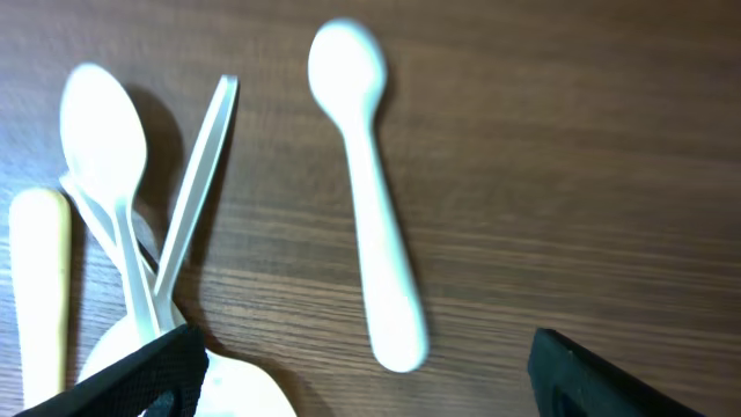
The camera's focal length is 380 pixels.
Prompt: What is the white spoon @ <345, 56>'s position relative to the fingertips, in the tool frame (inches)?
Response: left 0.4; up 2.5; forward 4.8

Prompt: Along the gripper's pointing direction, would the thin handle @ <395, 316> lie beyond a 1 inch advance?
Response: Yes

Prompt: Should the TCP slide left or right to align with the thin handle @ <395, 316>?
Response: right

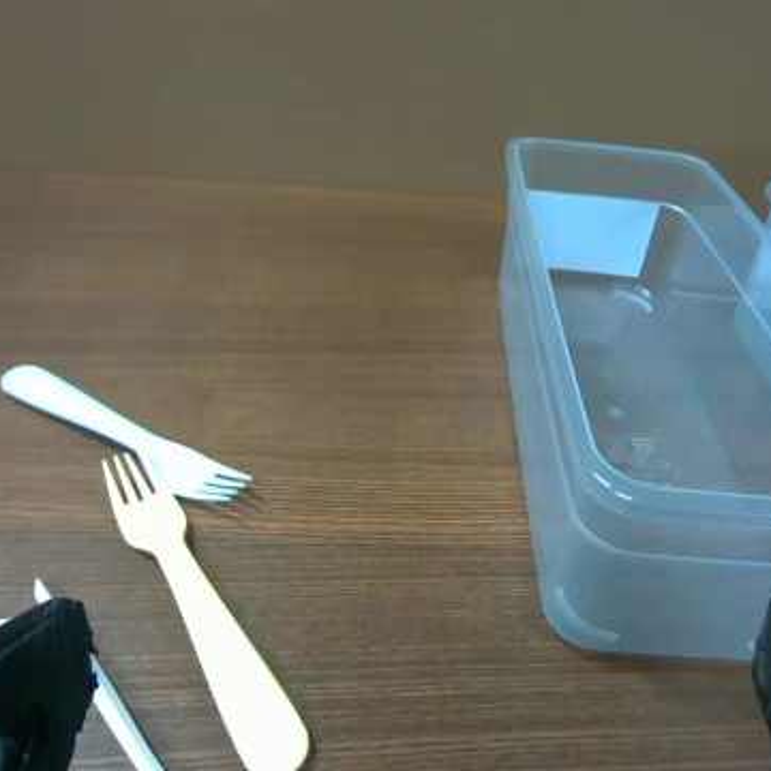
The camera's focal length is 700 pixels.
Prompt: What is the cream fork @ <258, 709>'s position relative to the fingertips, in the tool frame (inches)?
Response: left 2.3; down 5.3; forward 3.7

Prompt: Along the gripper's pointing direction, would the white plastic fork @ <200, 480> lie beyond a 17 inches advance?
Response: No

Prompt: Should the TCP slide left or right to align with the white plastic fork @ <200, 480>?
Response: left

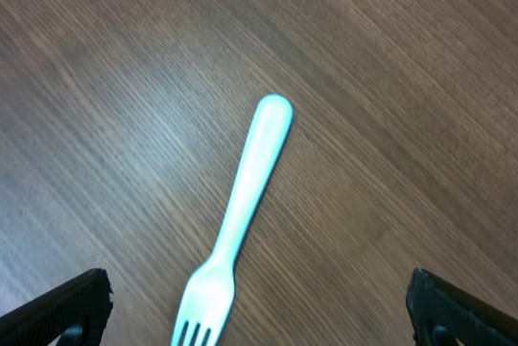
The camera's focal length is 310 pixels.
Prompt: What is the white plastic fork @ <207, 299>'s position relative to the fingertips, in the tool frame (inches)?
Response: left 1.1; down 2.4; forward 1.9

